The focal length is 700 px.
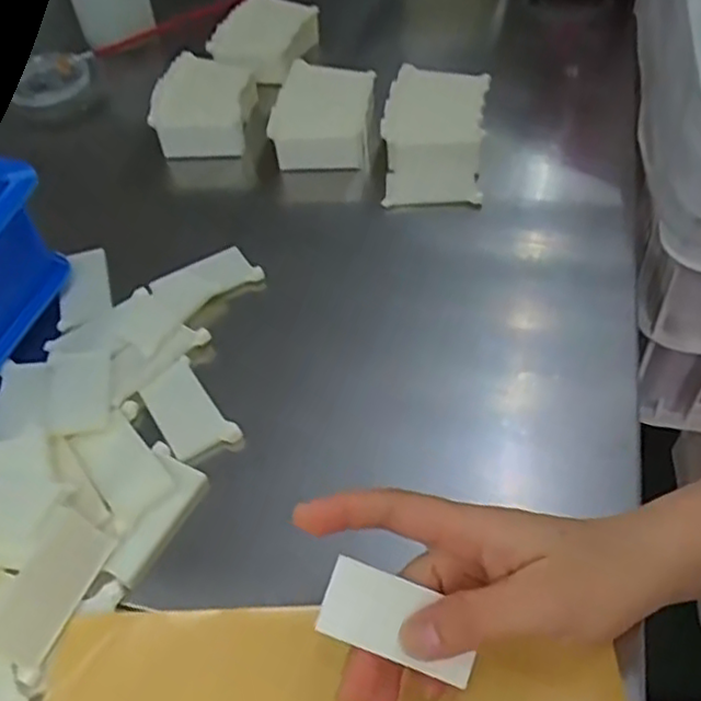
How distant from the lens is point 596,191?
49.10 inches

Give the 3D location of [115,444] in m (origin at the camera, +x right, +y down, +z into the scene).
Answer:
(-0.137, 0.055, 0.408)

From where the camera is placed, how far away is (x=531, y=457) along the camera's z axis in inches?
68.99

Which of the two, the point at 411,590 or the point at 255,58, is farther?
the point at 255,58

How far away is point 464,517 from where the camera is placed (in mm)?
295

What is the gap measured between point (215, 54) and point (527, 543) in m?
0.579

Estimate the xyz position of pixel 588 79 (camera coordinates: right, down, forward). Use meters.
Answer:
(0.272, -0.310, 0.800)

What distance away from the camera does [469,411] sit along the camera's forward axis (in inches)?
67.63

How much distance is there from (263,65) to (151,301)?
0.307 m

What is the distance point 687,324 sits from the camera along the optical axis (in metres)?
0.518

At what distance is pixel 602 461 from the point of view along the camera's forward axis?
5.613 feet

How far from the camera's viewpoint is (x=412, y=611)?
0.961 feet

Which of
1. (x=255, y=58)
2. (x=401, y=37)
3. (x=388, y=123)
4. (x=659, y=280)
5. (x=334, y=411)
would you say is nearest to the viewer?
(x=659, y=280)

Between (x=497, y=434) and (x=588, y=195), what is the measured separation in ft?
2.244

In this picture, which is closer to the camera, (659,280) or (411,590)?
(411,590)

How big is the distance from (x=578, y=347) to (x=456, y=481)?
47.3cm

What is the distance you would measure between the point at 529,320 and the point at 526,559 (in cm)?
133.7

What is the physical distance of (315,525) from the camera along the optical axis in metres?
0.304

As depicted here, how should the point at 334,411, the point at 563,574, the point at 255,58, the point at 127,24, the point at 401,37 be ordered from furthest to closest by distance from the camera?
the point at 334,411 → the point at 401,37 → the point at 127,24 → the point at 255,58 → the point at 563,574

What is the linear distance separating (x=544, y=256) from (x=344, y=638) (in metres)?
1.256

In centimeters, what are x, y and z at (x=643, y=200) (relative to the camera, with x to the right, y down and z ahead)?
(23.6, -12.1, 56.5)

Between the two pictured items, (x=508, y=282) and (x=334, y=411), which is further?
(x=334, y=411)

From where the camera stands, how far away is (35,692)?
33.3 centimetres
